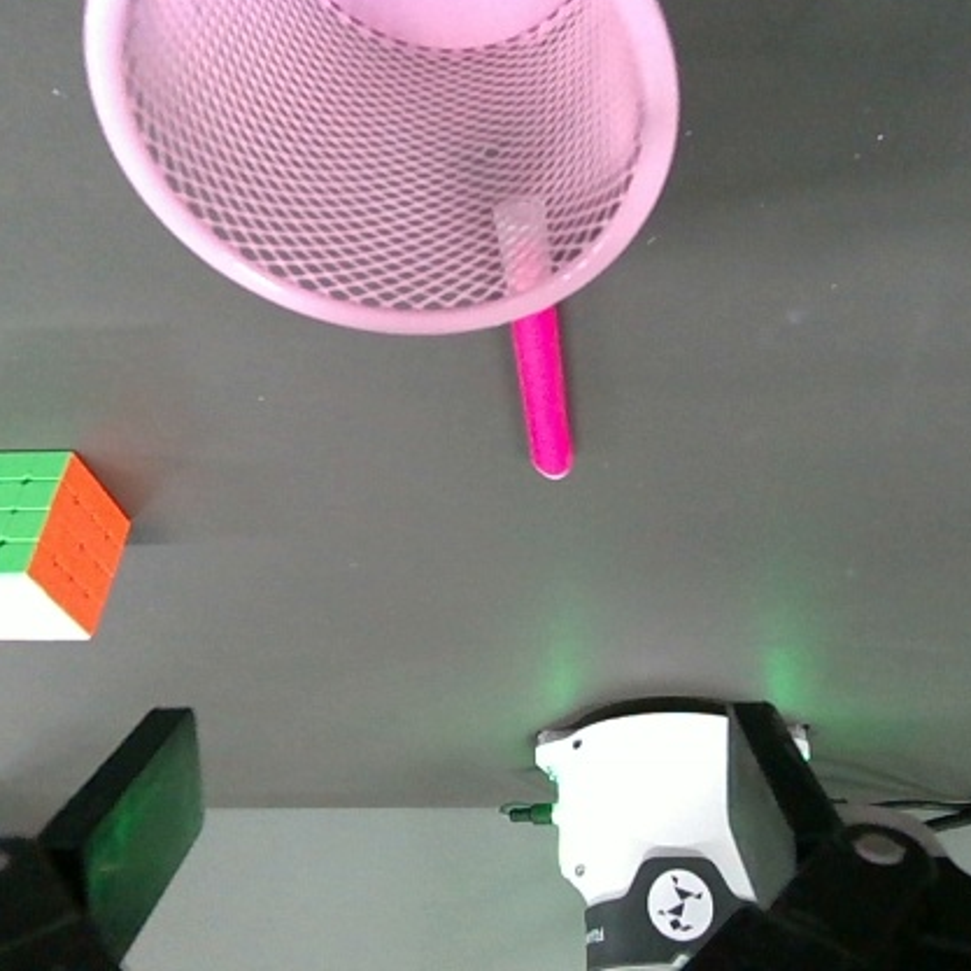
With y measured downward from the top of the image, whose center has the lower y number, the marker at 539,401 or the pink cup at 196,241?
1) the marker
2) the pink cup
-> 2)
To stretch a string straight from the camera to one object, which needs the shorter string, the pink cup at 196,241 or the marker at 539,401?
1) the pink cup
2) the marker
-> 1)
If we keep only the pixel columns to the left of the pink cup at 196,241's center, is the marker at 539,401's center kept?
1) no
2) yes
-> 1)
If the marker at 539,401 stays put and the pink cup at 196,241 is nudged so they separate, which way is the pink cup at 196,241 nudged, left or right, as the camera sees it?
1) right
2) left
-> 2)
